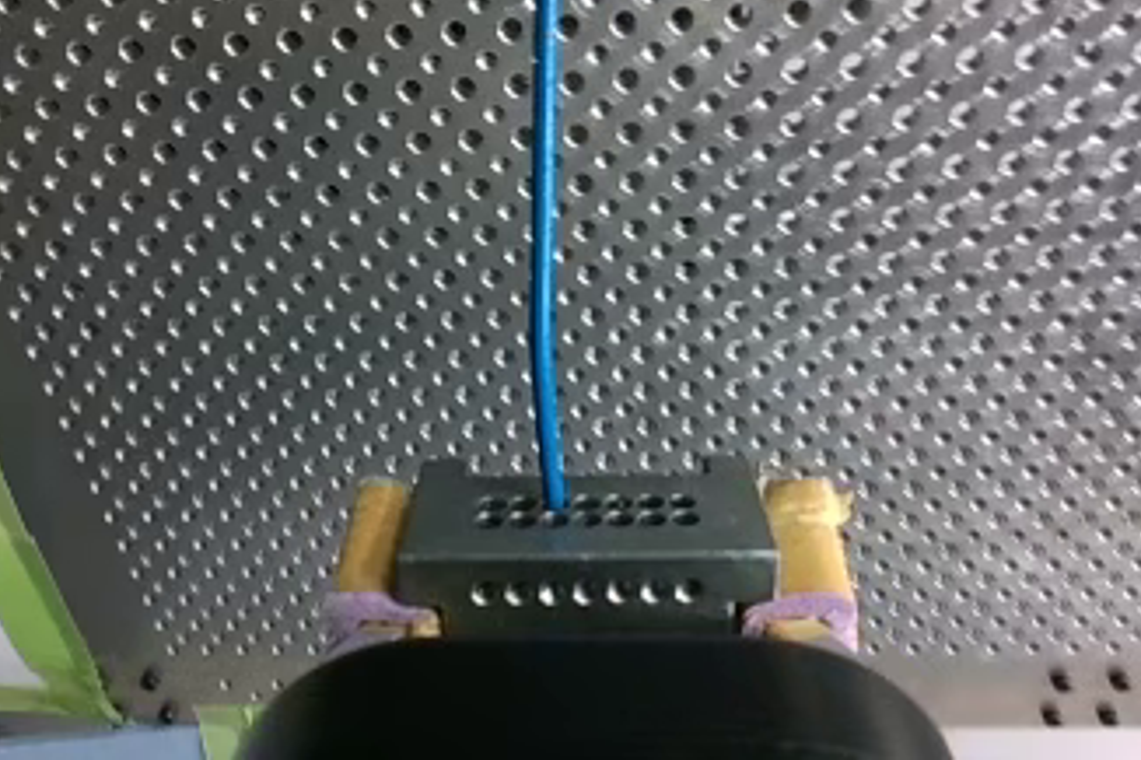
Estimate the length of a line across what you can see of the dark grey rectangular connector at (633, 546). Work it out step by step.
True span ≈ 3.9 cm
Endpoints: (400, 550), (771, 545)
Span in pixels = √((771 - 400)² + (550 - 545)²) = 371 px
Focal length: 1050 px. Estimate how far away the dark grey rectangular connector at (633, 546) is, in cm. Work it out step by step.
Depth = focal length · true span / span in pixels = 1050 · 3.9 / 371 = 11.0 cm
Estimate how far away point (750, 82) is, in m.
0.379
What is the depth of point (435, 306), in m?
0.443
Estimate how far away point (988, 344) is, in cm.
44.1
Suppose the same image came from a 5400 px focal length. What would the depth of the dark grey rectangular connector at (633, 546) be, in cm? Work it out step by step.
Depth = focal length · true span / span in pixels = 5400 · 3.9 / 371 = 56.8 cm
